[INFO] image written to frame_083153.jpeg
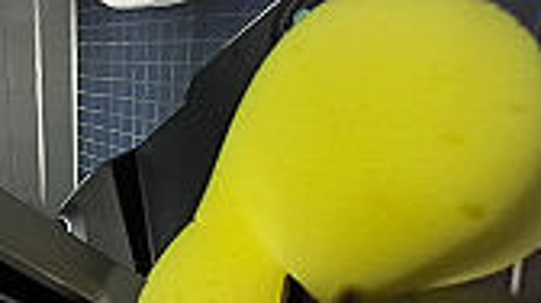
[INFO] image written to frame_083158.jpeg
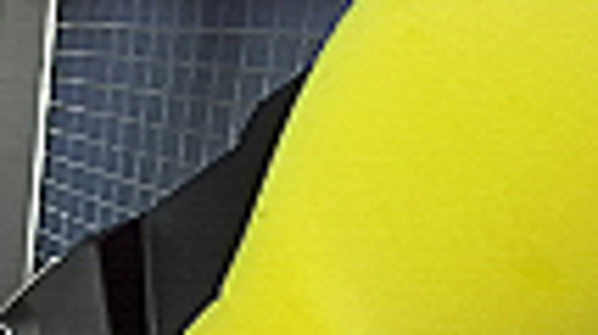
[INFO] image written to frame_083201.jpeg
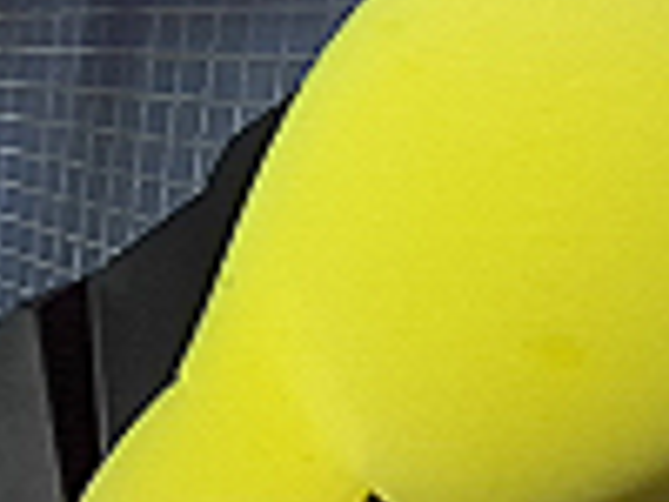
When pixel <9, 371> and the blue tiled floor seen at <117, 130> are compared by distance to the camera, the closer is pixel <9, 371>.
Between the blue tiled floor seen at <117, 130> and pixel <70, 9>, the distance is 20.1 cm.
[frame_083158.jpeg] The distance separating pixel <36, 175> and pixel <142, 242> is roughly 66.0 cm.
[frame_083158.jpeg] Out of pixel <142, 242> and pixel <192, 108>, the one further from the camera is pixel <192, 108>.
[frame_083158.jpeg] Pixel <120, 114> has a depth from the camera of 87.1 cm.
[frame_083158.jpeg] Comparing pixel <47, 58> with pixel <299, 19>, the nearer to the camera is pixel <299, 19>.
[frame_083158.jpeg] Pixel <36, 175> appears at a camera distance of 102.6 cm.
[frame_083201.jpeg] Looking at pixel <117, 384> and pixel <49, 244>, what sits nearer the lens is pixel <117, 384>.
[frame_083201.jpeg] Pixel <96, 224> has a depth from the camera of 78.7 cm.
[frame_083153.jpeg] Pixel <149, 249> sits 43.5 cm from the camera.
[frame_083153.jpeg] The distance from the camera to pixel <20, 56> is 82.6 cm.
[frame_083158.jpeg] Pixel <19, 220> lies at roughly 101.9 cm from the camera.
